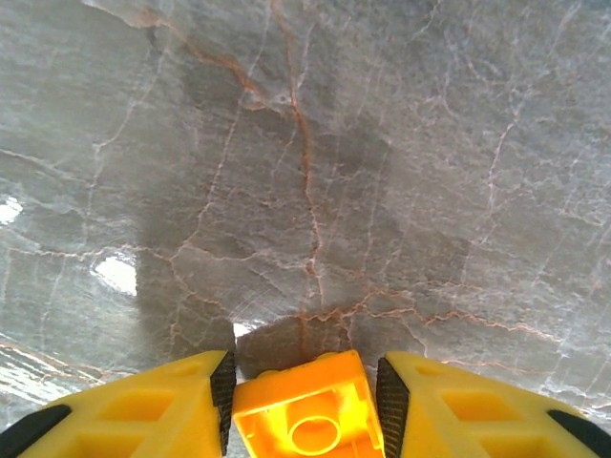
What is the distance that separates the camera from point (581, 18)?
0.075m

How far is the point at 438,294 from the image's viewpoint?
0.094 metres

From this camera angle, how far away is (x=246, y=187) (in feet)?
0.262

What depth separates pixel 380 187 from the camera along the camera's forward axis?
0.272ft

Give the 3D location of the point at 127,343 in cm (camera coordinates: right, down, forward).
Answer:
(-4.2, 2.8, 9.0)

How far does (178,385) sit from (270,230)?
3.6 centimetres

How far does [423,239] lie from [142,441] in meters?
0.069

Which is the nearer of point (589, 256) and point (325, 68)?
point (325, 68)

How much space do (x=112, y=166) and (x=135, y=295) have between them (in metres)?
0.030

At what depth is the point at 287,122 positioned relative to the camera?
7.6cm

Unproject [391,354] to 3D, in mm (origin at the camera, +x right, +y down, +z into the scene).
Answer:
(21, 29, 87)

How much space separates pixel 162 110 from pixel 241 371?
0.065 metres

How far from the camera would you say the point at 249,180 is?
79 mm

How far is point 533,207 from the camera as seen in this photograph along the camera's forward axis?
89 millimetres

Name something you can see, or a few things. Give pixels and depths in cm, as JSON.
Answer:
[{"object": "grey table", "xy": [382, 143], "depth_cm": 8.0}, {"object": "orange brick", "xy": [305, 420], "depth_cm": 8.8}]

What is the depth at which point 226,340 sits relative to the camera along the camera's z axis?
0.092 metres

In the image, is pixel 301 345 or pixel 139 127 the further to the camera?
pixel 301 345

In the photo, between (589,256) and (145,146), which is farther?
(589,256)
